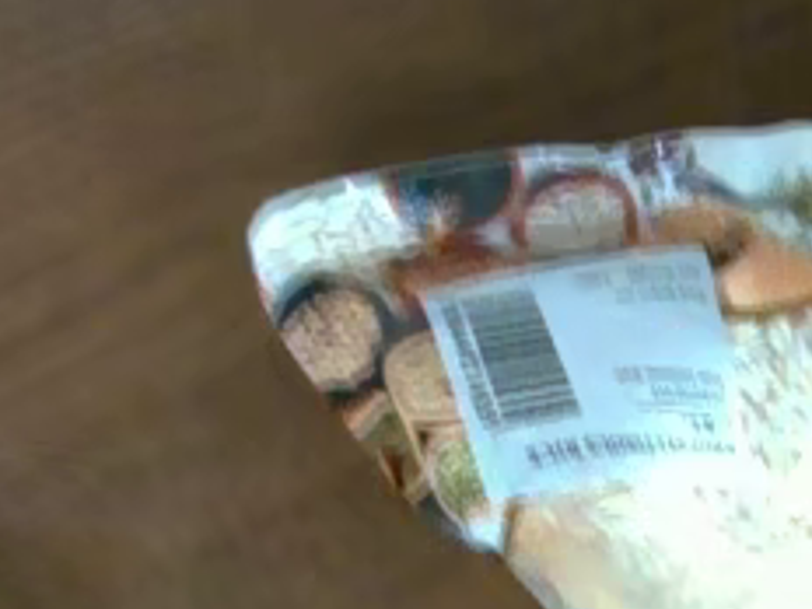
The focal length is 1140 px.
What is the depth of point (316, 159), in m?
0.20
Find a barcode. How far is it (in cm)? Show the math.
Location: (505, 344)
Edge pixels: (466, 374), (556, 344)
Span in pixels = √((556 − 466)² + (374 − 344)²) = 95 px
True span ≈ 1.4 cm
Depth = focal length × true span / span in pixels = 1140 × 1.4 / 95 = 16.8 cm
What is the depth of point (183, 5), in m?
0.20
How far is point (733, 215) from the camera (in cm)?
17.9
